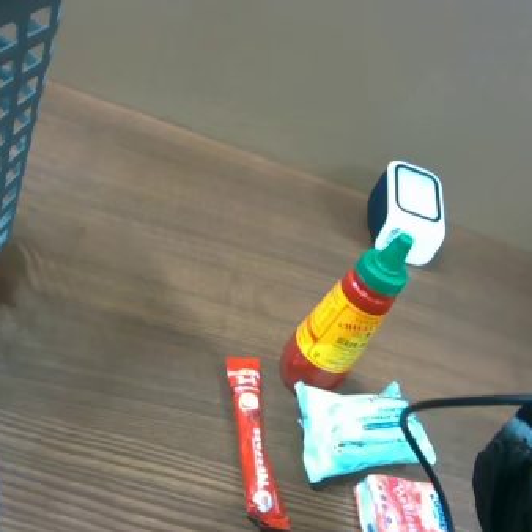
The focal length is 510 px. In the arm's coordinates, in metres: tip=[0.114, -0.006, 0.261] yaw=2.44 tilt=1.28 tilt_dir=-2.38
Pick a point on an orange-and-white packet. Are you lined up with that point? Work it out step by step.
Orange-and-white packet: pixel (265, 506)
Where the gripper would land, going straight down: below the image
Offset right in the image ≈ 0.117 m
Offset up in the image ≈ 0.114 m
Image right, in the arm's axes = (cos(yaw), sin(yaw)) = (cos(2.44), sin(2.44)) = (-0.764, 0.645)
Image up, in the arm's axes = (-sin(yaw), cos(yaw)) = (-0.645, -0.764)
Move = offset right × image right + offset up × image up = 0.117 × (-0.764, 0.645) + 0.114 × (-0.645, -0.764) = (-0.163, -0.012) m
Goal = tip + move = (0.114, -0.006) + (-0.163, -0.012) = (-0.049, -0.018) m
Distance to move = √((-0.163)² + (-0.012)²) = 0.163 m
Lined up (within 0.02 m)? 0.163 ≥ 0.02, so no
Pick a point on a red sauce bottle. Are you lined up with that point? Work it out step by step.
Red sauce bottle: pixel (328, 343)
Where the gripper would land, going straight down: below the image
Offset right in the image ≈ 0.155 m
Offset up in the image ≈ 0.235 m
Image right, in the arm's axes = (cos(yaw), sin(yaw)) = (cos(2.44), sin(2.44)) = (-0.764, 0.645)
Image up, in the arm's axes = (-sin(yaw), cos(yaw)) = (-0.645, -0.764)
Move = offset right × image right + offset up × image up = 0.155 × (-0.764, 0.645) + 0.235 × (-0.645, -0.764) = (-0.270, -0.080) m
Goal = tip + move = (0.114, -0.006) + (-0.270, -0.080) = (-0.156, -0.086) m
Distance to move = √((-0.270)² + (-0.080)²) = 0.282 m
Lined up (within 0.02 m)? 0.282 ≥ 0.02, so no
